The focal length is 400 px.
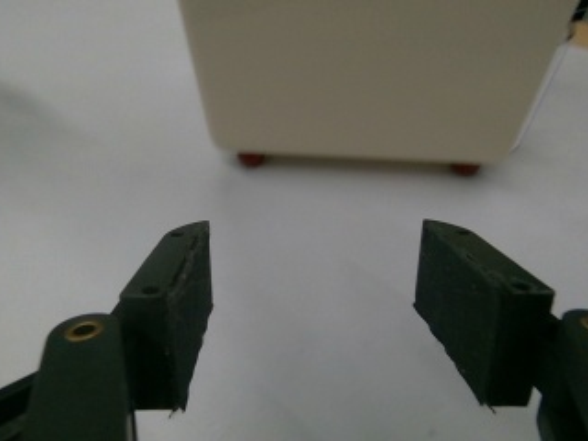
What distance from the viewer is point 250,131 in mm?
231

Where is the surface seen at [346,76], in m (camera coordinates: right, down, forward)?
(0.027, -0.074, 0.205)

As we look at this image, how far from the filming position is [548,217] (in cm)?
21.9

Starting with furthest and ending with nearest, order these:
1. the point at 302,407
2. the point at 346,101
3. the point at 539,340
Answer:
the point at 346,101 → the point at 302,407 → the point at 539,340

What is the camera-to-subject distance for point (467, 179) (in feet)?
0.791

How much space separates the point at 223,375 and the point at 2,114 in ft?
0.923

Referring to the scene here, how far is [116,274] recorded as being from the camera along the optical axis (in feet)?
0.661

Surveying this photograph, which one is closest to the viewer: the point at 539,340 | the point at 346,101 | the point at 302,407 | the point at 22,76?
the point at 539,340

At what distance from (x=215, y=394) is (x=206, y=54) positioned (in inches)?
6.34

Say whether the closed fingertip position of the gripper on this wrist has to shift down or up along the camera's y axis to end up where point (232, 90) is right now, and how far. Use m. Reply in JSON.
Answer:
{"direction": "up", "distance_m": 0.076}

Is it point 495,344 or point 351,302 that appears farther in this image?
point 351,302

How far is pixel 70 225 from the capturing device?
0.225 meters

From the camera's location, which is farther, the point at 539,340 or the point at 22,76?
the point at 22,76

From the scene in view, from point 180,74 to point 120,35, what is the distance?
0.109 metres

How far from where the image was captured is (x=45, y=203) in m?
0.237

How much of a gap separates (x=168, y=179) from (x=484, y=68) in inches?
7.29

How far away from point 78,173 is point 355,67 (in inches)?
7.28

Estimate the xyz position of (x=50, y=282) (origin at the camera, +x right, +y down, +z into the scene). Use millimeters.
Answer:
(-125, 32, 200)

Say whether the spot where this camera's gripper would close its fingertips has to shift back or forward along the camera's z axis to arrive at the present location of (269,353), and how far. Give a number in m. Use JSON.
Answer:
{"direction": "forward", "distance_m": 0.061}

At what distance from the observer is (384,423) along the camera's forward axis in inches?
6.07

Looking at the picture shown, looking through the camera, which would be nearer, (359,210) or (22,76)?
(359,210)

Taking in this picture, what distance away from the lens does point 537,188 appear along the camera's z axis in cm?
23.3

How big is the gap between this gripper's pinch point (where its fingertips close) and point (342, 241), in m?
0.102

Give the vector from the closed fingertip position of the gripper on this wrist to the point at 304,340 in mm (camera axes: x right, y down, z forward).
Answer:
(-1, 47, 64)

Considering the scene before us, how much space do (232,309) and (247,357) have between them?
0.081ft

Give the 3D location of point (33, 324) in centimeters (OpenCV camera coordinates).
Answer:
(-12.3, 4.9, 18.4)

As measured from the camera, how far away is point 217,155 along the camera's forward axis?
261mm
